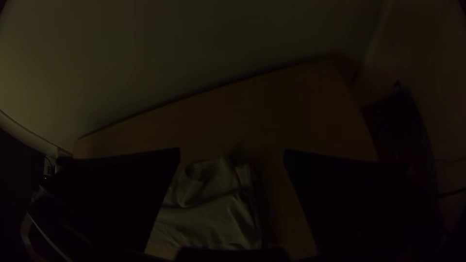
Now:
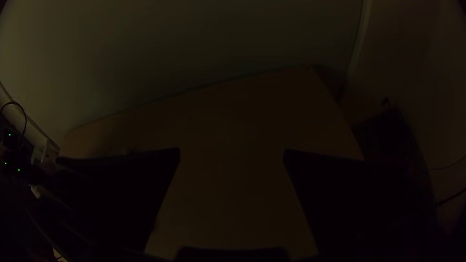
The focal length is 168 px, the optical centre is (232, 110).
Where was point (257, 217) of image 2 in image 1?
[283, 225]
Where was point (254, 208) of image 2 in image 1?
[280, 218]
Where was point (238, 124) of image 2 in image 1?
[260, 132]
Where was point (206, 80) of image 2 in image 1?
[218, 78]
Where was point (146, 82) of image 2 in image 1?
[152, 87]
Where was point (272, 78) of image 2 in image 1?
[292, 75]
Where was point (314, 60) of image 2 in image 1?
[333, 50]
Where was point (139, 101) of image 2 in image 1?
[147, 105]
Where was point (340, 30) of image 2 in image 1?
[361, 20]
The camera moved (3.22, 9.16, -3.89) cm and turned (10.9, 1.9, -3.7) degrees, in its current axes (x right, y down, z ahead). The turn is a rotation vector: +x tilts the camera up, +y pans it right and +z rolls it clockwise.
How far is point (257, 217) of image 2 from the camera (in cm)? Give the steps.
Same point in image 1: (283, 225)
Lens distortion: too large to triangulate
Depth ≈ 26.6 cm
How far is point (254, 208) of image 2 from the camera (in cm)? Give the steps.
Same point in image 1: (280, 218)
Lens distortion: too large to triangulate
Depth ≈ 27.8 cm
